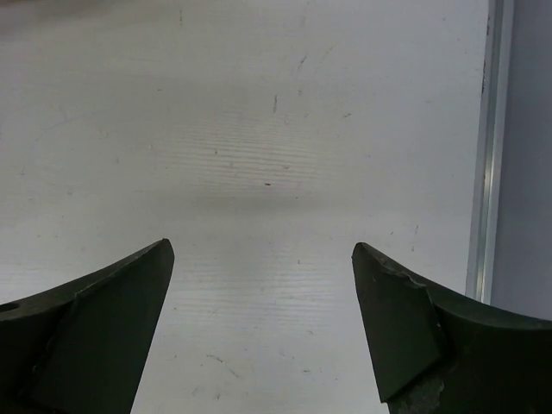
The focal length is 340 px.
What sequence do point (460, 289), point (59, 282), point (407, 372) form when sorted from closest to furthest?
point (407, 372) < point (59, 282) < point (460, 289)

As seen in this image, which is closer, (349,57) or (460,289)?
(349,57)

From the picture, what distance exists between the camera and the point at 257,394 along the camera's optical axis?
305mm

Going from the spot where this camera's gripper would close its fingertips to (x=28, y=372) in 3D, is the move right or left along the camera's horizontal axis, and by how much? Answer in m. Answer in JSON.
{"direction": "left", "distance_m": 0.041}

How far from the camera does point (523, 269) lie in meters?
0.310

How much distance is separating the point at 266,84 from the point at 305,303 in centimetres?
19.4

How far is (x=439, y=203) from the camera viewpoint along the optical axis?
30.7cm

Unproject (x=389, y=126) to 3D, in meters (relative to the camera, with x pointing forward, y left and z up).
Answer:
(0.297, -0.100, 0.076)

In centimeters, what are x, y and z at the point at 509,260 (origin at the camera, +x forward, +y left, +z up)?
(32.4, -22.6, -4.7)

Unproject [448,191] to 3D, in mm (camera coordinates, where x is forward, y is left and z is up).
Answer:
(307, -157, 18)

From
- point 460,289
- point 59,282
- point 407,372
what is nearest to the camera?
point 407,372

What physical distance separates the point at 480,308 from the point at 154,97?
0.903ft

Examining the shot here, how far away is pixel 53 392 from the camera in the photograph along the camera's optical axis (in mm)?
72

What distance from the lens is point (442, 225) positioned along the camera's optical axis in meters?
0.309

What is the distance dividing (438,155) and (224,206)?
19.7 cm

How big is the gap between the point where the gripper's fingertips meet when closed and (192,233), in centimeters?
15.4

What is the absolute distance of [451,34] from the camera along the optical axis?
29.6cm

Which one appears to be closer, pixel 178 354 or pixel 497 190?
pixel 178 354

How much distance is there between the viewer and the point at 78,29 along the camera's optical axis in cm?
26.9

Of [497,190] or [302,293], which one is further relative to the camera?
[497,190]

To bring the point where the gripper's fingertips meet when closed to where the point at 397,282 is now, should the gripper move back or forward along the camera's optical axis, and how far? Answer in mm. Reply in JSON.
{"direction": "back", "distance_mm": 52}

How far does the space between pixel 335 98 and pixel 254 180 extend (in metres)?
0.100

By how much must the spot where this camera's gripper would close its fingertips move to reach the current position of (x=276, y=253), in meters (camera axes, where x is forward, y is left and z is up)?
(0.148, -0.006, -0.019)

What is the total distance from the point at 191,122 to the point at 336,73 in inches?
5.17

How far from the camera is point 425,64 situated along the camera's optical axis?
29.6cm

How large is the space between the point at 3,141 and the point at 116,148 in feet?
0.293

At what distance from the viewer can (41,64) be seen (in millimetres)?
268
